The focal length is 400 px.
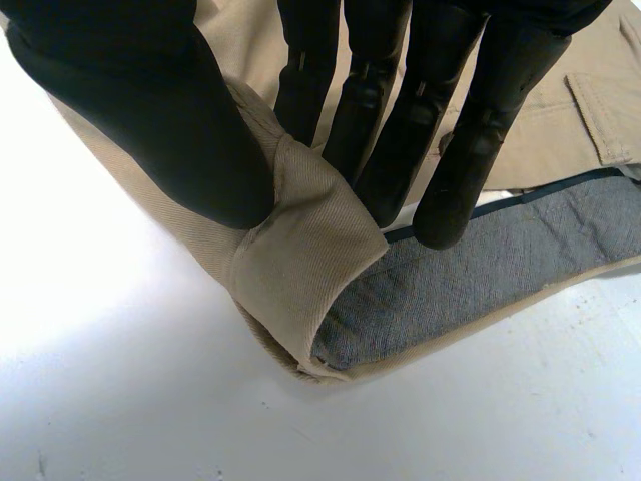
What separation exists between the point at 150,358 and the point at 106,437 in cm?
2.3

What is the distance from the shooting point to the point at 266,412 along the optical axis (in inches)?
4.77

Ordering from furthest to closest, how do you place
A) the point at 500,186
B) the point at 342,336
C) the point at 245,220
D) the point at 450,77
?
1. the point at 500,186
2. the point at 342,336
3. the point at 450,77
4. the point at 245,220

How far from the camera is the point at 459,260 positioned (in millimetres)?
169

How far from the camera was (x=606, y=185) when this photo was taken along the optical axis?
0.21 m

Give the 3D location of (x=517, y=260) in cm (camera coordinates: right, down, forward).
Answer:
(9.0, 1.0, 17.7)

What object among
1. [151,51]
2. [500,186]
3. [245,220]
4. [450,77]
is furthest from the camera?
[500,186]

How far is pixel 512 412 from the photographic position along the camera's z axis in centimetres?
14.4

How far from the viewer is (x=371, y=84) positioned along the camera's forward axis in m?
0.14

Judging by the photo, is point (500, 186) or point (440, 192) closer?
point (440, 192)

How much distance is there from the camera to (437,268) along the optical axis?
0.17 metres

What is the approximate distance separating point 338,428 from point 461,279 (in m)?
0.08

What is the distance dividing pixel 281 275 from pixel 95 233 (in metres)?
0.07

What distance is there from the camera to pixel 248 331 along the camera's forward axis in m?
0.13

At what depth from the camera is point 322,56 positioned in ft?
0.47

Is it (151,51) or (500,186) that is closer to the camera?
(151,51)

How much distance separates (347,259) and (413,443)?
7.3 centimetres

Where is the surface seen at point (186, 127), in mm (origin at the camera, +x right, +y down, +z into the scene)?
(-22, -19, 67)

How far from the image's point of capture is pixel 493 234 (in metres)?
0.18

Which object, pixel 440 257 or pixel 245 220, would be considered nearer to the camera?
pixel 245 220

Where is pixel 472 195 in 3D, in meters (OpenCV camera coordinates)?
(0.046, -0.012, 0.117)

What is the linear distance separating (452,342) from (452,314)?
1.1 cm

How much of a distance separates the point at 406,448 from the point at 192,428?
6.8 centimetres
